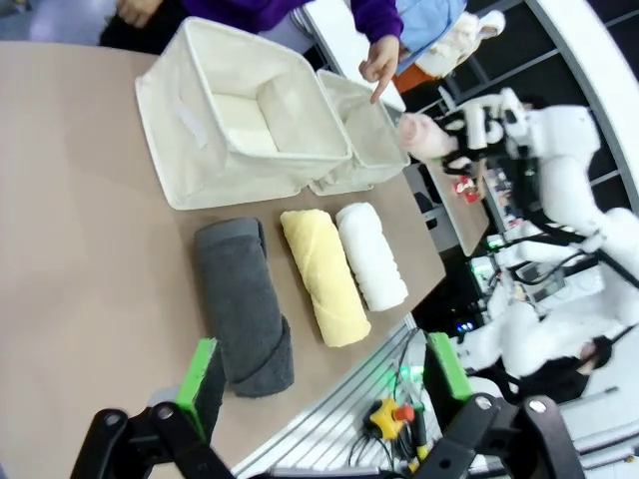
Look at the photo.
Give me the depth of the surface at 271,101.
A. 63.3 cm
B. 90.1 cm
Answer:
A
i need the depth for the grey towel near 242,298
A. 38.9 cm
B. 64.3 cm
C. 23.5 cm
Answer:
A
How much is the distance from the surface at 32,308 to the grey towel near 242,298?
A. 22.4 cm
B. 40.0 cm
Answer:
A
